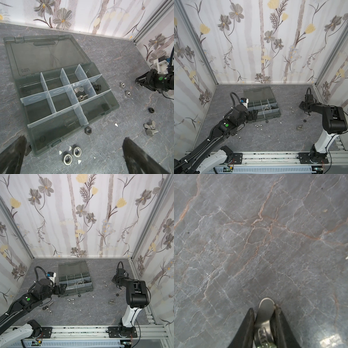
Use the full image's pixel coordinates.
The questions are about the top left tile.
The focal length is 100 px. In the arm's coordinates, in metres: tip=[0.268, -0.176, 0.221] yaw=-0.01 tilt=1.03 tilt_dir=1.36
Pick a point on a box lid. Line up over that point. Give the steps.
Box lid: pixel (46, 58)
Spot straight below the gripper: (50, 145)
Error right in the picture: about -0.044 m
Error up in the picture: about 0.288 m
Picture right, in the arm's axes = (cos(yaw), sin(yaw)) = (cos(-0.01), sin(-0.01)) = (1.000, -0.010)
Picture up, in the arm's axes = (-sin(yaw), cos(yaw)) = (0.010, 1.000)
Move = error right * picture right + error up * picture up = -0.044 * (1.000, -0.010) + 0.288 * (0.010, 1.000) = (-0.041, 0.288) m
New position = tip + move = (0.268, -0.176) + (-0.041, 0.288) = (0.227, 0.112) m
Length of the move = sqrt((-0.041)^2 + 0.288^2) = 0.291 m
Already lined up (within 0.02 m)? 0.291 >= 0.02, so no
